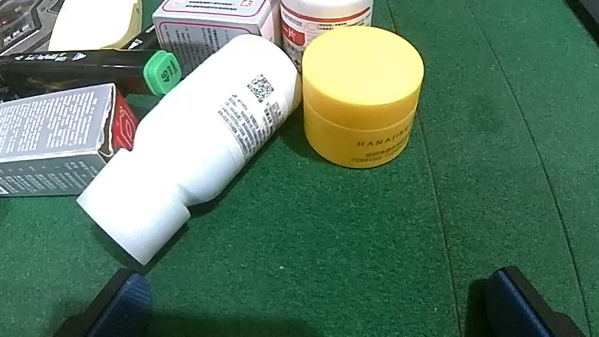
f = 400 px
- If the yellow jar is to end up where the white-capped bottle at pixel x=219, y=115 is now, must it go right or left in the camera view?
- left
- To pan the camera from the yellow jar toward the white-capped bottle at pixel x=219, y=115, which way should it turn, left or right?
- left
